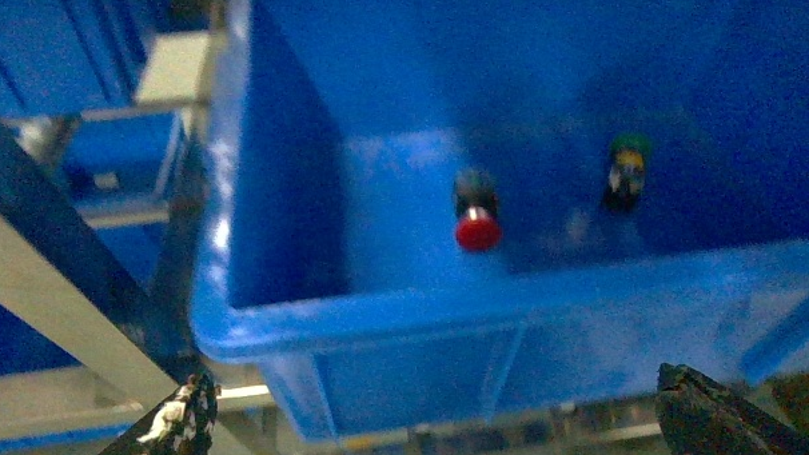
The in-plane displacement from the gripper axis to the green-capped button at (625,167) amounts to 20.3 centimetres right and 9.9 centimetres down.
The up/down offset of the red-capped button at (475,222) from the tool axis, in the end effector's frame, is 12.8 centimetres down.
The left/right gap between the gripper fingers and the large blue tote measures 2.4 centimetres left.
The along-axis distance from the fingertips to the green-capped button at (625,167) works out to 38.6 centimetres.
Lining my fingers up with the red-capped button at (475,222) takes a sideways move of 6.2 centimetres right.
